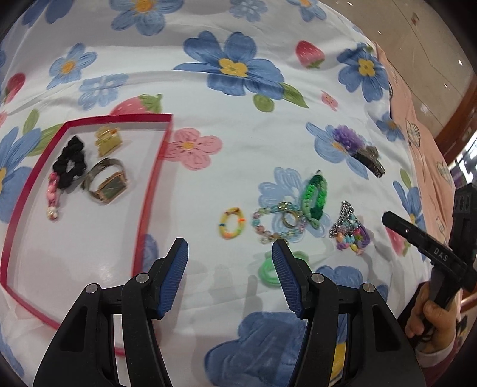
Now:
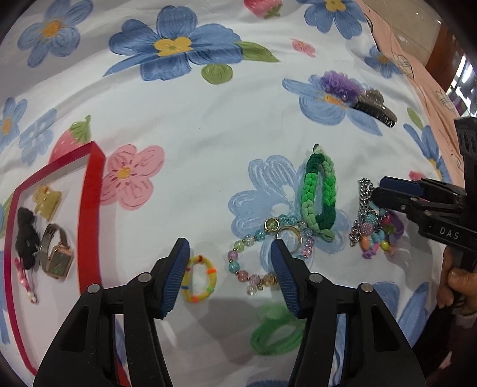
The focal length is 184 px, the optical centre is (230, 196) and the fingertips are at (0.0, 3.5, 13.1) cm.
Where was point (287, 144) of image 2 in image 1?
[300, 165]
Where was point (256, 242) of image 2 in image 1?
[271, 213]
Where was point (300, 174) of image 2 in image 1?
[304, 184]
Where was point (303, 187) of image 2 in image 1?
[305, 191]
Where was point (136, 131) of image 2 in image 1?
[201, 121]
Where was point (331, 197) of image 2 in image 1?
[321, 202]
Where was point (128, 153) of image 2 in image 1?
[193, 134]
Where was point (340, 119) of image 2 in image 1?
[339, 160]
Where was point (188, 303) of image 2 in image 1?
[222, 237]
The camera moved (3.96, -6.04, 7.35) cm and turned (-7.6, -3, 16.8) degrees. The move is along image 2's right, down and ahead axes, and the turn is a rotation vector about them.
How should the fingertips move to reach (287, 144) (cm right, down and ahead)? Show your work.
In image 1: (300, 165)
Lens distortion: too large to triangulate
Estimated depth ≈ 17.8 cm
Right of the camera ≈ 6.0 cm
Down from the camera ≈ -5.3 cm
Offset = (right, down, depth) - fingertips = (6.0, -5.3, 17.8) - (0.0, 3.5, 13.1) = (6.0, -8.8, 4.7) cm
If I closed now, would that point be between the fingertips? no
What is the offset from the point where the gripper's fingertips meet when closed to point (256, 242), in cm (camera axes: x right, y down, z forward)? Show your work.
In image 1: (271, 213)
Lens distortion: small
Without the rotation = (271, 213) rotated by (7.6, 3, -16.8) degrees = (281, 175)
Disparity in y = 175 - 242 = -67 px
Pixels from centre = 175 - 196 = -21 px
Depth = (focal length × move down - pixels from centre × move ahead) / disparity = (184 × (-6.04) - (-21) × 7.35) / (-67) = (-1111.36 - (-154.35)) / (-67) = -957.01 / (-67) = 14.3 cm
Right of the camera ≈ 2.2 cm
Down from the camera ≈ 3.7 cm
Offset = (right, down, depth) - fingertips = (2.2, 3.7, 14.3) - (0.0, 3.5, 13.1) = (2.2, 0.2, 1.2) cm
If I closed now, would that point be between the fingertips? maybe
